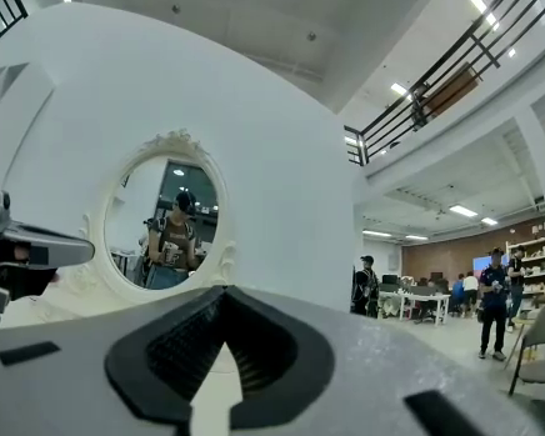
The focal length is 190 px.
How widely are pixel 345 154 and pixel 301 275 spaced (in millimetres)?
737

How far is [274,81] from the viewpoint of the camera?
0.999m

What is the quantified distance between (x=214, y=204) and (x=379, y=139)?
3440mm

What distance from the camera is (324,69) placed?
3.995 meters

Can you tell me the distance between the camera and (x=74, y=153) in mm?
492

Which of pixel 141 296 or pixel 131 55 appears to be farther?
pixel 131 55

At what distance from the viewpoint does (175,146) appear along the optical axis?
680 mm

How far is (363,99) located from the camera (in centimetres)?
413.2

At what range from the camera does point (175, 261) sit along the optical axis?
658 mm

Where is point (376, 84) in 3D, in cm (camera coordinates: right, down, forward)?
(256.9, -291.5, 360.2)

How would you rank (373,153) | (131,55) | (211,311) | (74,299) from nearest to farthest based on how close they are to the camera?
1. (211,311)
2. (74,299)
3. (131,55)
4. (373,153)

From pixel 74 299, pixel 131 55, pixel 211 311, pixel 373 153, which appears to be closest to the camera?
pixel 211 311

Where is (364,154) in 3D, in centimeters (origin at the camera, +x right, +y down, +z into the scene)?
(173.0, -111.7, 332.3)

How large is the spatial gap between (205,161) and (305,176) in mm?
477

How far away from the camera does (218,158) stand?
0.741 metres

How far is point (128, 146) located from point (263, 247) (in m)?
0.721

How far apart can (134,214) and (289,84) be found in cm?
116.9

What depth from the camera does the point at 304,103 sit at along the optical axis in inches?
41.05

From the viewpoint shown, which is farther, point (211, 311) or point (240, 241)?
point (240, 241)

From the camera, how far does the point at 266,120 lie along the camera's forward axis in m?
0.888

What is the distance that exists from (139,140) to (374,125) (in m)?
3.864

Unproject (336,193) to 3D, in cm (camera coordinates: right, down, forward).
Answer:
(33.4, -12.3, 97.8)

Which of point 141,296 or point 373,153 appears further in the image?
point 373,153
